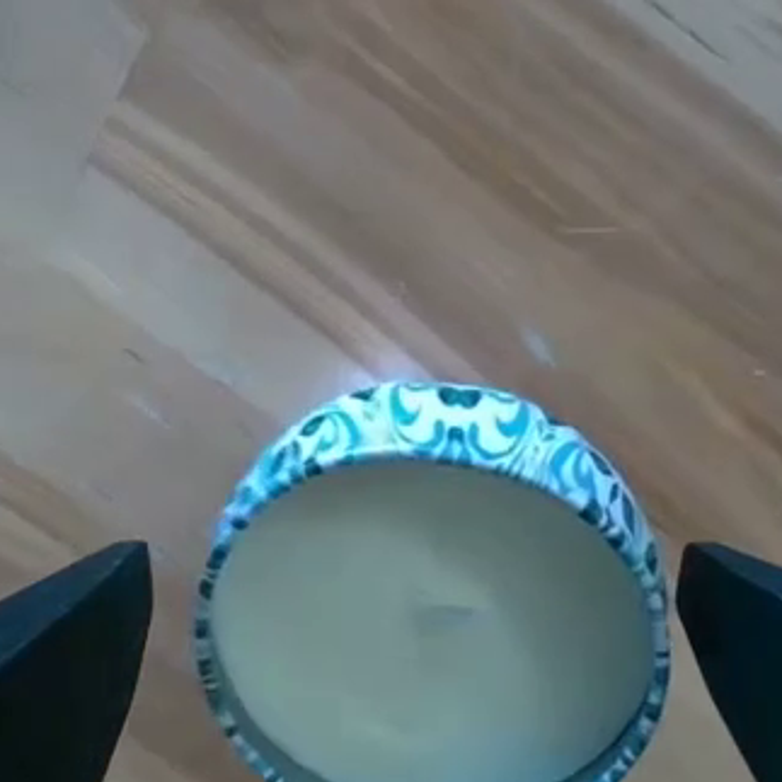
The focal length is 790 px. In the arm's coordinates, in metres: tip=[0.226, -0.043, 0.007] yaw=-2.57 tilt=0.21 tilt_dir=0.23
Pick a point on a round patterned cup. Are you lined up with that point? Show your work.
Round patterned cup: pixel (446, 424)
Going straight down, the gripper lands at: (434, 571)
Offset right in the image ≈ 0.002 m
Offset up in the image ≈ 0.023 m
Image right, in the arm's axes = (cos(yaw), sin(yaw)) = (cos(-2.57), sin(-2.57)) = (-0.841, -0.541)
Image up, in the arm's axes = (-sin(yaw), cos(yaw)) = (0.541, -0.841)
Move = offset right × image right + offset up × image up = 0.002 × (-0.841, -0.541) + 0.023 × (0.541, -0.841) = (0.011, -0.020) m
Goal = tip + move = (0.226, -0.043) + (0.011, -0.020) = (0.237, -0.063) m
Length of the move = √(0.011² + (-0.020)²) = 0.023 m
Lined up (within 0.02 m)? 0.023 ≥ 0.02, so no
